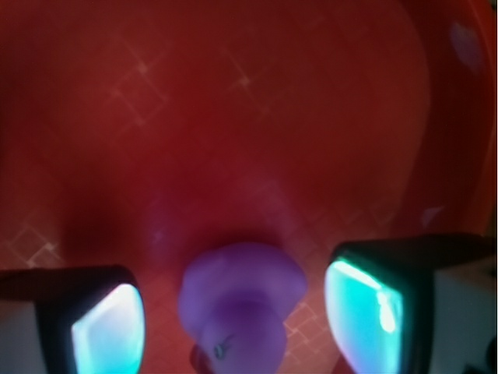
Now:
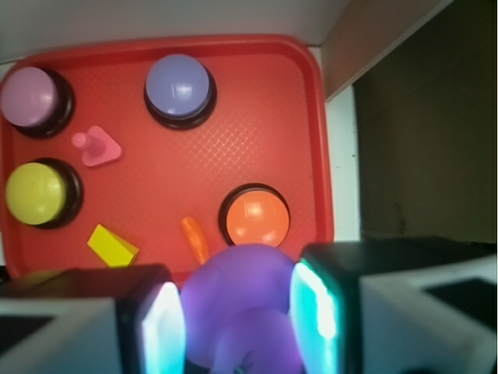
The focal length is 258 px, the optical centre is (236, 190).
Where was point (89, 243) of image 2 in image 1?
out of view
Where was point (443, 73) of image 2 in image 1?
out of view
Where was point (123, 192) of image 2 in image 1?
out of view
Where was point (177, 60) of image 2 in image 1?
out of view
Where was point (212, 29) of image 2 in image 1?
out of view
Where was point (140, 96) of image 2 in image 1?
out of view
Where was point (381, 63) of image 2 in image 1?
out of view
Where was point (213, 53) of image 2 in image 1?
out of view
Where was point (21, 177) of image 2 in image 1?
out of view
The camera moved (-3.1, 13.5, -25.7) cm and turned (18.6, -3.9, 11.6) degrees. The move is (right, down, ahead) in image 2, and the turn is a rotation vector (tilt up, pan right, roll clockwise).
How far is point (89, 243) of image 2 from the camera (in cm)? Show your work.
In image 1: out of view, so can't triangulate
Depth by eye: about 30.3 cm
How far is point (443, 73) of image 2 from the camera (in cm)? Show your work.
In image 1: out of view, so can't triangulate
Depth by eye: about 22.8 cm
